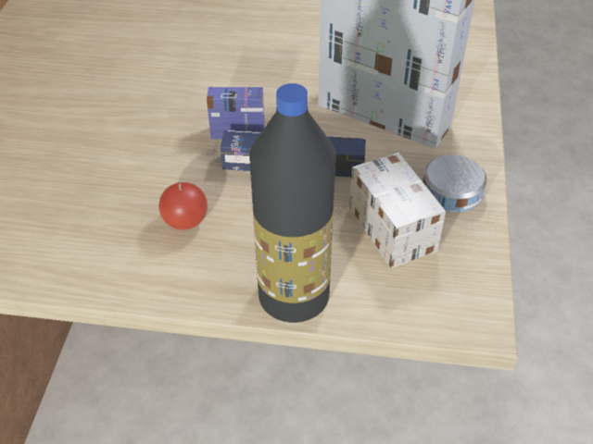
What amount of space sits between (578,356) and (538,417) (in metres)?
0.201

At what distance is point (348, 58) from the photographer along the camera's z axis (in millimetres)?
1113

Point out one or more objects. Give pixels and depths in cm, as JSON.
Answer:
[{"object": "can", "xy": [455, 182], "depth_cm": 104.2}, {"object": "box", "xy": [396, 209], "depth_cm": 95.2}]

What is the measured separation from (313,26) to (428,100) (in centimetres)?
35.4

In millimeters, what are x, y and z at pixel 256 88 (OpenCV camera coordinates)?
(-58, -192, 1116)

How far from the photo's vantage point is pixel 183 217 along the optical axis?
3.265ft

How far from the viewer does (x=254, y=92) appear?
1110 mm

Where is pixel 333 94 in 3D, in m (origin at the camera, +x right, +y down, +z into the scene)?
(0.055, -0.193, 1.176)

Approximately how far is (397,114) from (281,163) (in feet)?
1.391

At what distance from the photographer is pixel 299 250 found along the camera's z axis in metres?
0.833

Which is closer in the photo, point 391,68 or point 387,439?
point 391,68

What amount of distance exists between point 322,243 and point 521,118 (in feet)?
5.649

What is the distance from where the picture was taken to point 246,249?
3.314ft

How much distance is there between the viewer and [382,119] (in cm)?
115.6

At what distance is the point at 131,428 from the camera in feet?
5.569

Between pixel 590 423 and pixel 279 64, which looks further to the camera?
pixel 590 423

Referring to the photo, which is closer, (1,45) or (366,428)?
(1,45)

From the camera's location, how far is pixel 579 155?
2284mm
